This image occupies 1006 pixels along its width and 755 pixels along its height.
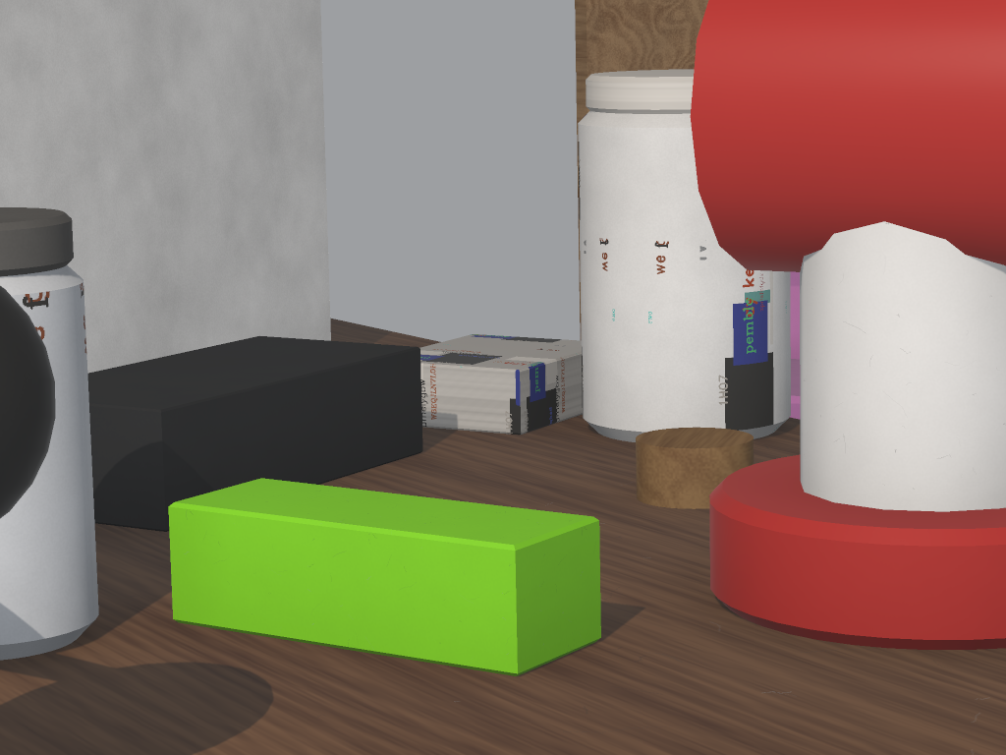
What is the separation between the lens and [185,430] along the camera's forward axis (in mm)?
906

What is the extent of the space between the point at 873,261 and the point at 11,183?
16.17 inches

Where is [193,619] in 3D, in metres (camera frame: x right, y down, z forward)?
(-0.093, 0.073, 0.769)

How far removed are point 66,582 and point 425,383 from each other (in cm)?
37.3

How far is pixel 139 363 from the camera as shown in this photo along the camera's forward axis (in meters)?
1.004

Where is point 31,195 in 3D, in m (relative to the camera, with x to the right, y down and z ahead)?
(-0.189, -0.073, 1.027)

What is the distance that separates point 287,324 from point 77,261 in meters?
0.183

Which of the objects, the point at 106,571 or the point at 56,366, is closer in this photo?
the point at 56,366

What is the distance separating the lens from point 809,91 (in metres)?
0.729

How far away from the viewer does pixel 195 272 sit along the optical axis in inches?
45.09

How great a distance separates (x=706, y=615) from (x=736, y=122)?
0.486 ft

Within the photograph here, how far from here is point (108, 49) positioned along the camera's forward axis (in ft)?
3.521

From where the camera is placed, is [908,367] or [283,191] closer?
[908,367]

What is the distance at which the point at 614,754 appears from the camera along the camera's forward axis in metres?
0.635

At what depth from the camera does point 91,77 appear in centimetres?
106.3

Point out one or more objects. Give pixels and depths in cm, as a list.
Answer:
- jar (667, 277): 103.0 cm
- cylinder (688, 464): 92.0 cm

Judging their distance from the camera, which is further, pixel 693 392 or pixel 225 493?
pixel 693 392

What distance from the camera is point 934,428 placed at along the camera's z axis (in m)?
0.740
